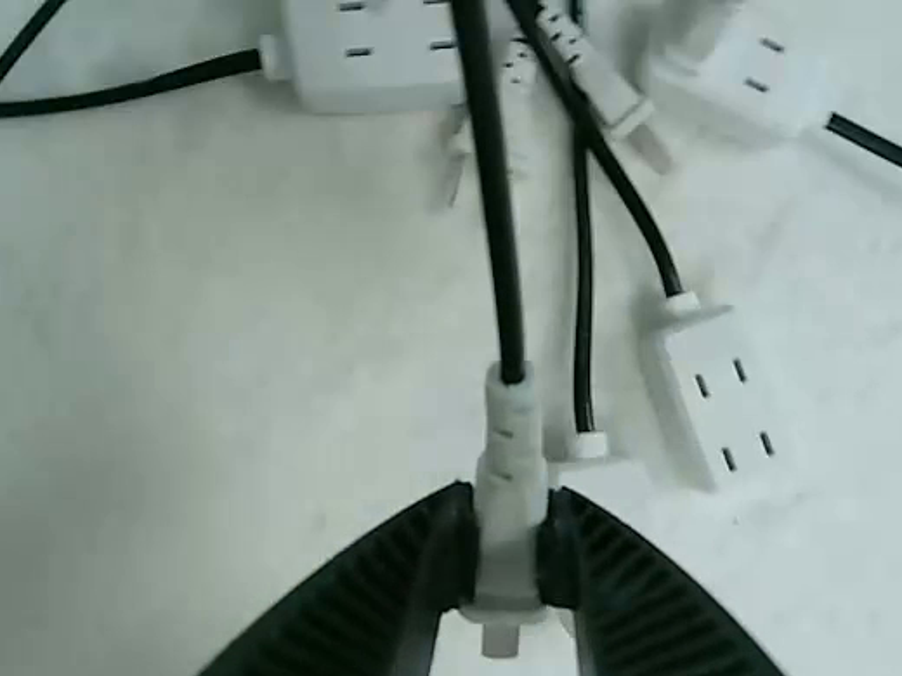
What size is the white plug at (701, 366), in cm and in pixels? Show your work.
Physical size ≈ 5.5 cm
Opposite edges: (677, 297), (744, 483)
Size in the image = √((744 - 677)² + (483 - 297)²) = 198 px
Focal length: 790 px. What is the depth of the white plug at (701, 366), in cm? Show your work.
Distance from the camera = focal length × physical size / size in the image = 790 × 5.5 / 198 = 21.9 cm
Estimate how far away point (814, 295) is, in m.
0.239
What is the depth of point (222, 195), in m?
0.217
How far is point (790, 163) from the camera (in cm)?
23.9
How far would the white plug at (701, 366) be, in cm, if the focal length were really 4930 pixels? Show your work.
Distance from the camera = focal length × physical size / size in the image = 4930 × 5.5 / 198 = 136.9 cm
